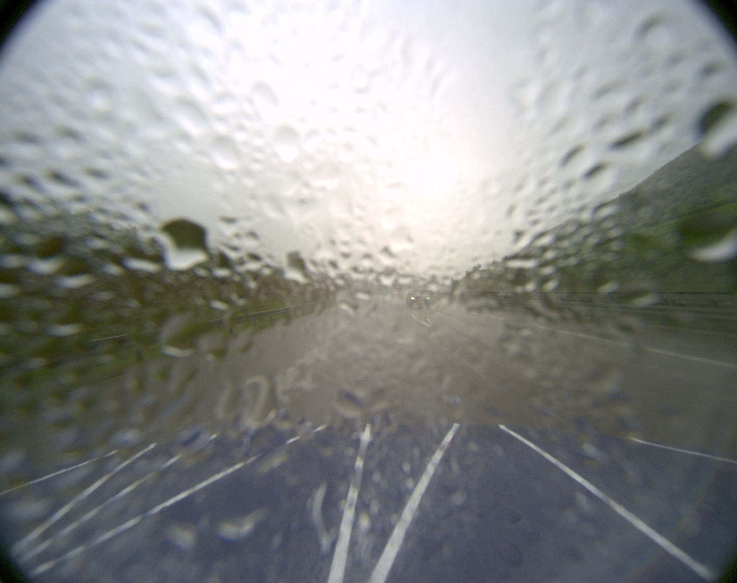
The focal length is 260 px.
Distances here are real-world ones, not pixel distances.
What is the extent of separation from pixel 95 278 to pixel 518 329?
18.8 m

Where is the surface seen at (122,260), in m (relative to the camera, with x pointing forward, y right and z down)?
(14.52, -13.88, -1.90)

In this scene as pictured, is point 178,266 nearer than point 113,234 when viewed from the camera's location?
No

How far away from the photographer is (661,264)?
31.9 meters

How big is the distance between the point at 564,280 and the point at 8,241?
206ft

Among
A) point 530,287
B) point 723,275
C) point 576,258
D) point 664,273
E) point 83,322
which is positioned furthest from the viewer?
point 530,287

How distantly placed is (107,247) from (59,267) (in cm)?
190

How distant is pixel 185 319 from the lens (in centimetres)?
1301

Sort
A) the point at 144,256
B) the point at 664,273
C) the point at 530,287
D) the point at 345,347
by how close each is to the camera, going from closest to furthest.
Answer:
1. the point at 345,347
2. the point at 144,256
3. the point at 664,273
4. the point at 530,287

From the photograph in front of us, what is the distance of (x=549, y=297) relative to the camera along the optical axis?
615 inches

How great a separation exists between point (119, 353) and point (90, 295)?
812 centimetres

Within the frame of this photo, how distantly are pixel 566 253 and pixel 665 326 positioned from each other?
181ft

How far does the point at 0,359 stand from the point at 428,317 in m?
15.4

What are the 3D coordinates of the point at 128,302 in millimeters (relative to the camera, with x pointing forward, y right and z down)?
(11715, -10913, 352)

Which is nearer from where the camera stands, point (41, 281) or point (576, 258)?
point (41, 281)

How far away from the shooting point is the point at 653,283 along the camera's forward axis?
31.0 m

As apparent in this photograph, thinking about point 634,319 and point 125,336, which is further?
point 634,319

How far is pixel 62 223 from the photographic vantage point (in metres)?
12.0

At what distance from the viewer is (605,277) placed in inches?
1559

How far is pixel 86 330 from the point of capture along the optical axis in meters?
8.76

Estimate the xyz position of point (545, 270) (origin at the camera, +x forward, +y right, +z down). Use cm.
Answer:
(5610, 3798, -514)

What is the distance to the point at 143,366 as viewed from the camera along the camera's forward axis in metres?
6.36

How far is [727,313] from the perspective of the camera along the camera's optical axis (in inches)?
322
